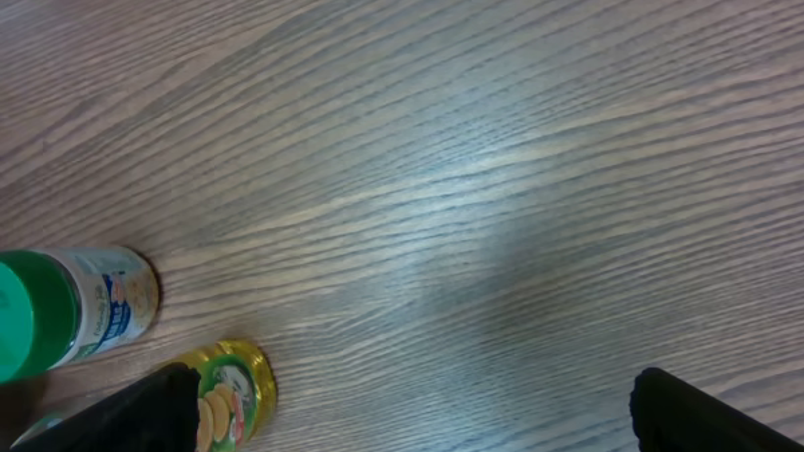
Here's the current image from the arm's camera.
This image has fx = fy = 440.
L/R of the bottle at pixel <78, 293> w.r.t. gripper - left
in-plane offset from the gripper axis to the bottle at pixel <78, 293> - 19 cm to the left, 6 cm down
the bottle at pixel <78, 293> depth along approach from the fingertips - 12 cm
